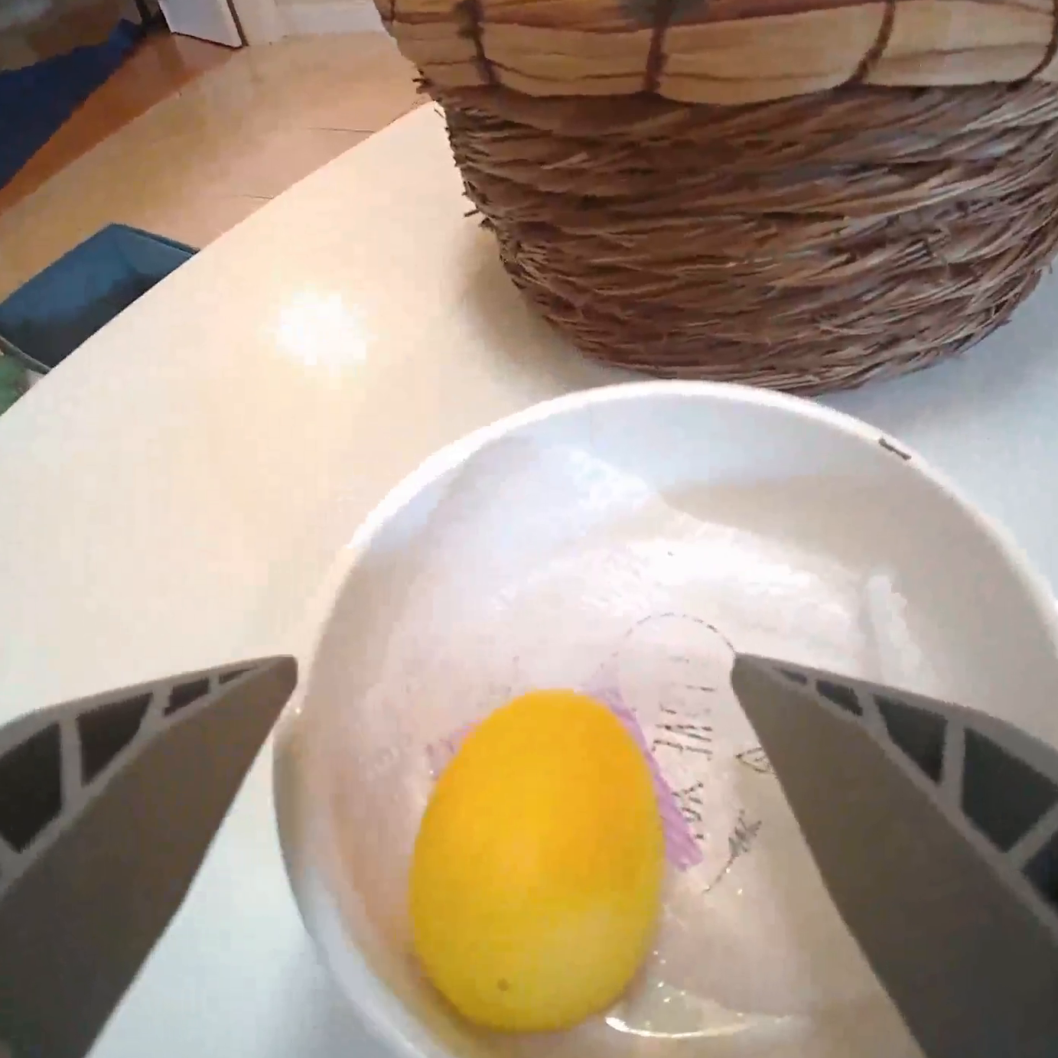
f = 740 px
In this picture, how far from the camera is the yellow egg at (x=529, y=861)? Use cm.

It's about 10.6 centimetres away.

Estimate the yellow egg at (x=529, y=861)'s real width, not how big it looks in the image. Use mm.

Approximately 40 millimetres.

